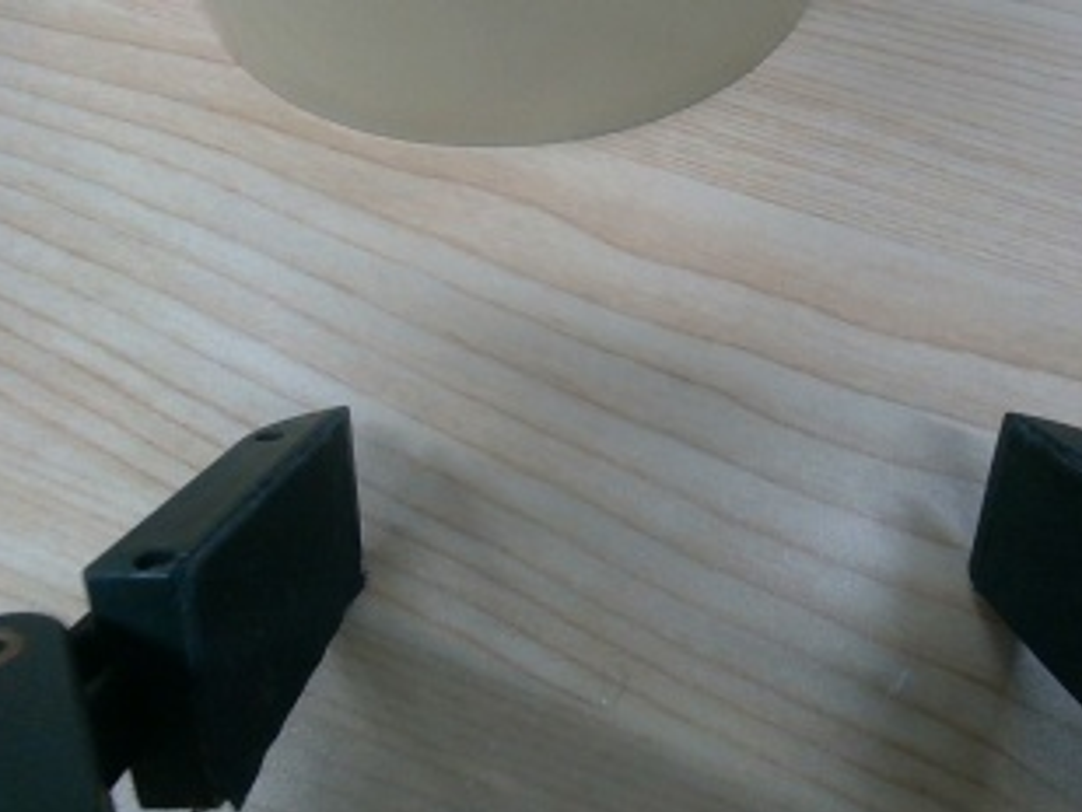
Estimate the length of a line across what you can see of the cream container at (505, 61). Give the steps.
Actual span ≈ 9.5 cm
Edges: (246, 73), (751, 73)
Span in pixels = 751 - 246 = 505 px
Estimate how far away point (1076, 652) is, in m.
0.076
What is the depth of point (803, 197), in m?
0.131
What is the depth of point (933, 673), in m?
0.096
